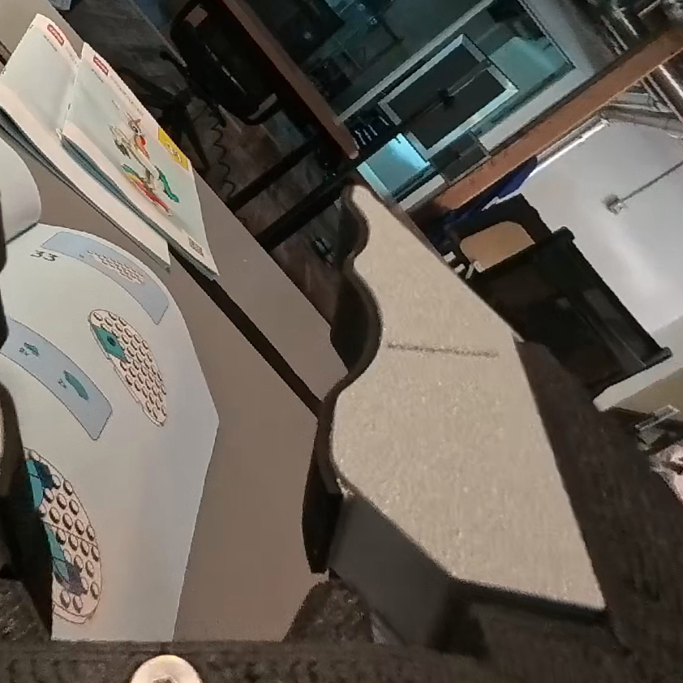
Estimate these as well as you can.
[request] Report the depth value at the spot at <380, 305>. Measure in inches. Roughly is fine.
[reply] 4 inches
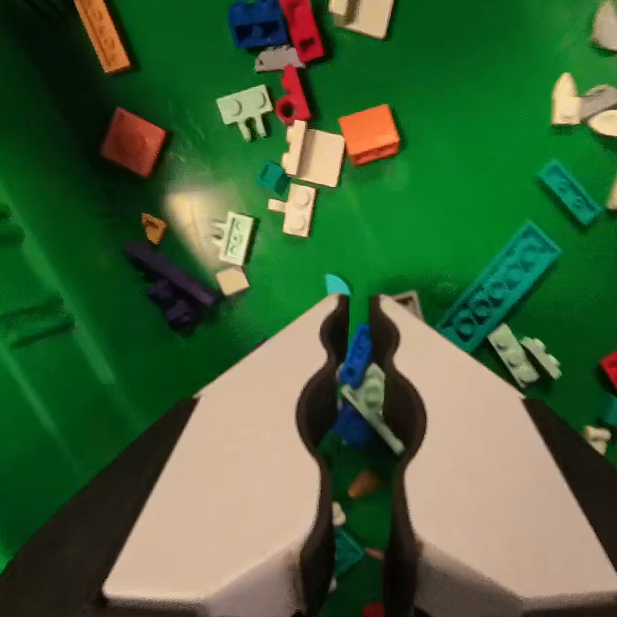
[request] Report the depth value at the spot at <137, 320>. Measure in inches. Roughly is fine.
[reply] 7 inches
